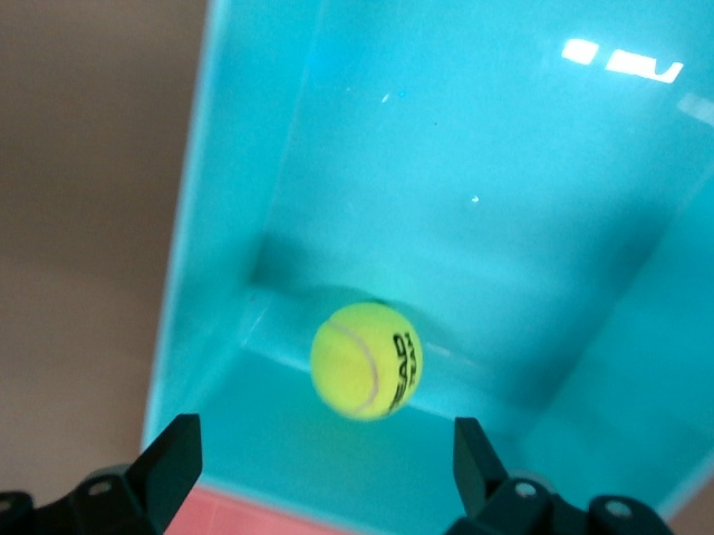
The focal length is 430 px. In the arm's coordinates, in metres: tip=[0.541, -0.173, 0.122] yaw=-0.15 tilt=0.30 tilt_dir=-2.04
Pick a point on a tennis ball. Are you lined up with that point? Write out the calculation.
Tennis ball: pixel (365, 357)
Where the gripper would land: (353, 317)
Offset right in the image: about 0.008 m
Offset up in the image: about -0.014 m
Image right, in the arm's axes = (cos(yaw), sin(yaw)) = (cos(-0.15), sin(-0.15)) = (0.989, -0.149)
Image up, in the arm's axes = (-sin(yaw), cos(yaw)) = (0.149, 0.989)
Move = offset right * image right + offset up * image up = 0.008 * (0.989, -0.149) + (-0.014) * (0.149, 0.989) = (0.006, -0.015) m
Target = tip + move = (0.541, -0.173) + (0.006, -0.015) = (0.547, -0.188) m
Length of the move = sqrt(0.006^2 + (-0.015)^2) = 0.016 m
Lined up (within 0.02 m)? 0.016 < 0.02, so yes
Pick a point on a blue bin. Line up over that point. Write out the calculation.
Blue bin: pixel (489, 167)
Where the gripper would land: (353, 317)
Offset right in the image: about 0.072 m
Offset up in the image: about 0.079 m
Image right, in the arm's axes = (cos(yaw), sin(yaw)) = (cos(-0.15), sin(-0.15)) = (0.989, -0.149)
Image up, in the arm's axes = (-sin(yaw), cos(yaw)) = (0.149, 0.989)
Move = offset right * image right + offset up * image up = 0.072 * (0.989, -0.149) + 0.079 * (0.149, 0.989) = (0.083, 0.067) m
Target = tip + move = (0.541, -0.173) + (0.083, 0.067) = (0.624, -0.106) m
Length of the move = sqrt(0.083^2 + 0.067^2) = 0.107 m
Lined up to begin with (within 0.02 m)? 0.107 >= 0.02, so no
